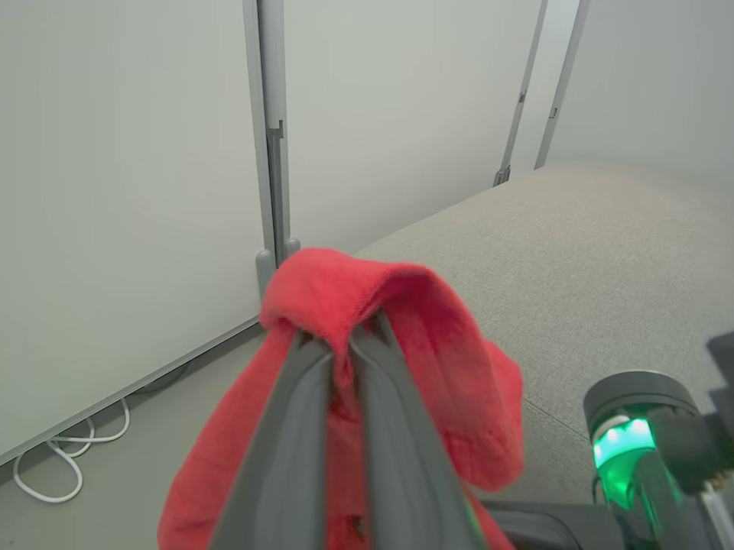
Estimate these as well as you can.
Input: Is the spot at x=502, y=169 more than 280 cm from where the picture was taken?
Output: No
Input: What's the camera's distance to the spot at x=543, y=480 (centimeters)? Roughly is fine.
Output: Approx. 37 cm
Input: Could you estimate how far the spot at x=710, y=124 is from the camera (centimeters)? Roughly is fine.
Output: Approx. 100 cm
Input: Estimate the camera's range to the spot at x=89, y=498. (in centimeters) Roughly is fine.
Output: Approx. 58 cm
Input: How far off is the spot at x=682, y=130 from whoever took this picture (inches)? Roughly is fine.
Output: Approx. 41 in
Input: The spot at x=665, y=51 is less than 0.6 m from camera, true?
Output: No
